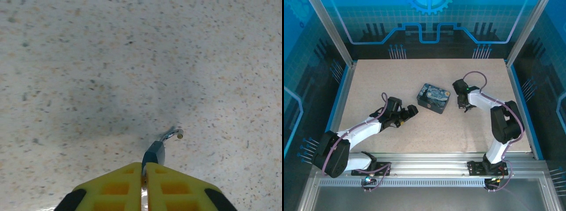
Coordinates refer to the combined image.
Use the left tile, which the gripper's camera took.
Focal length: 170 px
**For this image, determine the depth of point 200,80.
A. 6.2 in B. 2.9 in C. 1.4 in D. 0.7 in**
A.

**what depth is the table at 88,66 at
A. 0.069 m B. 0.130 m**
B.

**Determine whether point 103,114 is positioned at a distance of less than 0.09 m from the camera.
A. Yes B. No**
B.

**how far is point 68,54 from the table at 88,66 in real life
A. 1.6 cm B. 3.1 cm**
A.

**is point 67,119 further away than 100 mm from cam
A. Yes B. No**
A.

